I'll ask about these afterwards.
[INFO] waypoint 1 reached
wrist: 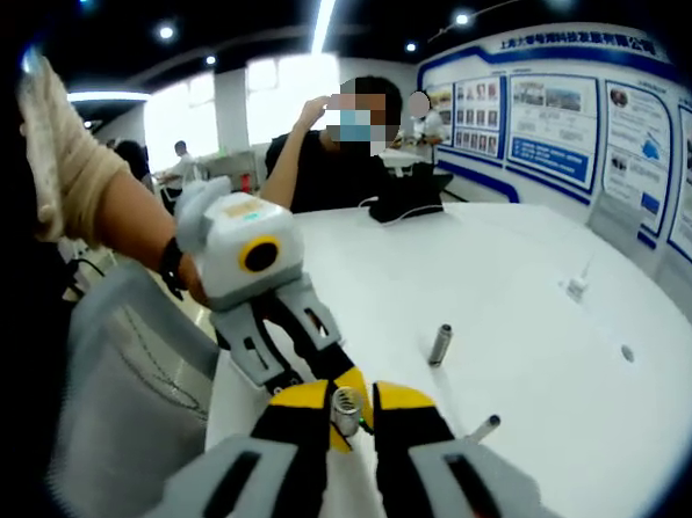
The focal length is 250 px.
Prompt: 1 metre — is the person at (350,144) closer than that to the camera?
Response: Yes.

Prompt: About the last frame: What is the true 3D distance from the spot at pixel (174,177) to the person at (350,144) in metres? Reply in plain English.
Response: The Euclidean distance from the spot at pixel (174,177) to the person at (350,144) measures 3.70 metres.

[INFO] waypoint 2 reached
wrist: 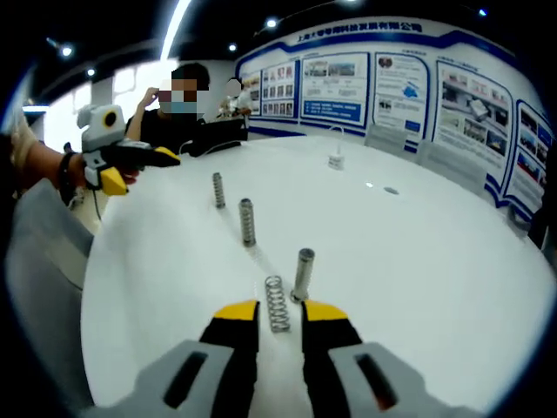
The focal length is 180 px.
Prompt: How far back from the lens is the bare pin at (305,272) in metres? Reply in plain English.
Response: Along the camera's viewing axis, the bare pin at (305,272) is 0.13 metres out.

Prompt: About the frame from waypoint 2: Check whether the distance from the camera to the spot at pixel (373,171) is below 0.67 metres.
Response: Yes.

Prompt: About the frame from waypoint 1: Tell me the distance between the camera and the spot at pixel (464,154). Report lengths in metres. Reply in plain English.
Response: The spot at pixel (464,154) sits 3.02 metres from the camera.

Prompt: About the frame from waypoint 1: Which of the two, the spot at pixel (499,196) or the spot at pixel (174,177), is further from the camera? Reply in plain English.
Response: Of the spot at pixel (499,196) and the spot at pixel (174,177), the more distant from the viewpoint is the spot at pixel (174,177).

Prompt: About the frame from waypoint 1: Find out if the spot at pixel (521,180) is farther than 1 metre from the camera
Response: Yes.

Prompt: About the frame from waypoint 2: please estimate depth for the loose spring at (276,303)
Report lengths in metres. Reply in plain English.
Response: The loose spring at (276,303) has a depth from the camera of 0.15 metres.

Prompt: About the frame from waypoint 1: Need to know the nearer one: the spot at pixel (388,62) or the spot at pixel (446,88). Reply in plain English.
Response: Of the spot at pixel (388,62) and the spot at pixel (446,88), the camera is closer to the spot at pixel (446,88).

